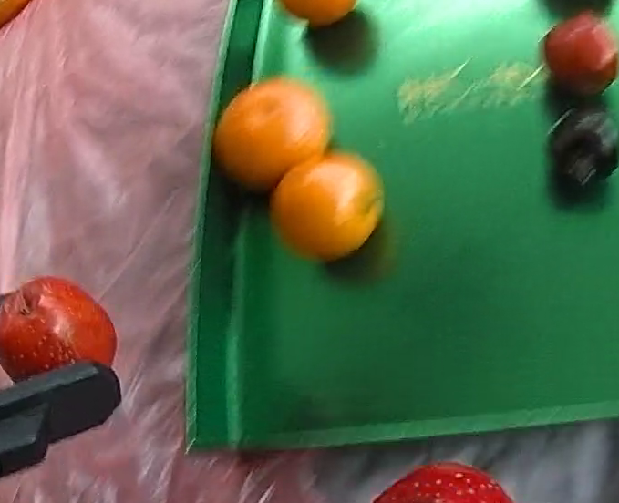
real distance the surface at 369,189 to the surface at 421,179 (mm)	30
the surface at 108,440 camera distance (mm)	219
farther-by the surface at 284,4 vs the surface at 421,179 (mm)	44
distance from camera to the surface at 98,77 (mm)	316
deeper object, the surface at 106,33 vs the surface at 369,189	surface at 106,33
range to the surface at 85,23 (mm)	354
